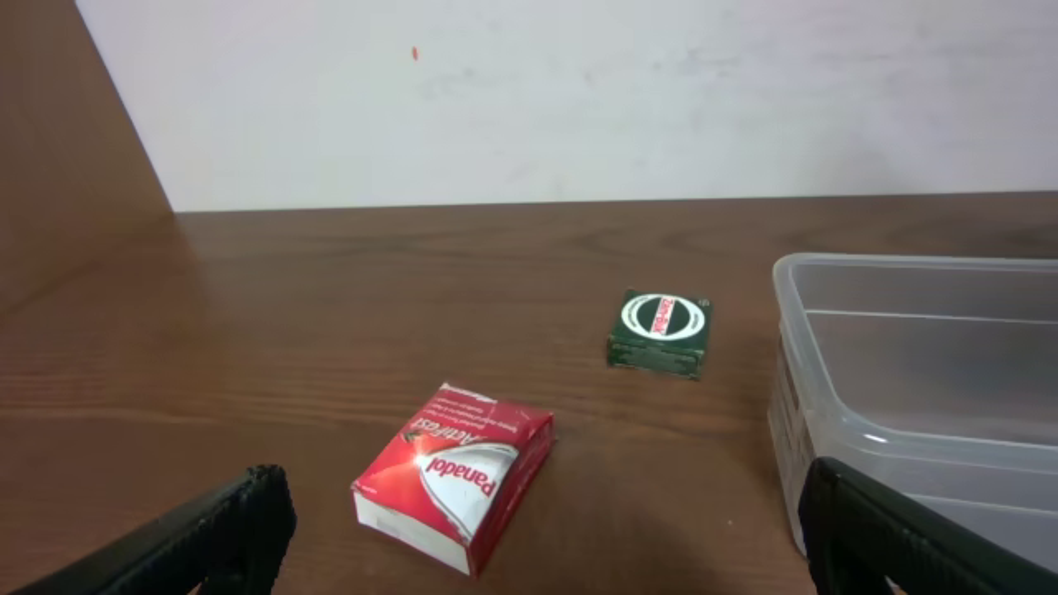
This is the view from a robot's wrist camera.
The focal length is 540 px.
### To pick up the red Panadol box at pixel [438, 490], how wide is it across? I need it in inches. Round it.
3

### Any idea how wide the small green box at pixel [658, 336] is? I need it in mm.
60

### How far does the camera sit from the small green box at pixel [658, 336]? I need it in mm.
352

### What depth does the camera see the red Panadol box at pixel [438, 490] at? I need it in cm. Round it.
25

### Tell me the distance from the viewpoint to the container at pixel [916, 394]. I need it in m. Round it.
0.32

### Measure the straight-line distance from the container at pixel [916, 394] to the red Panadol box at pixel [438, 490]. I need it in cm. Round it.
29

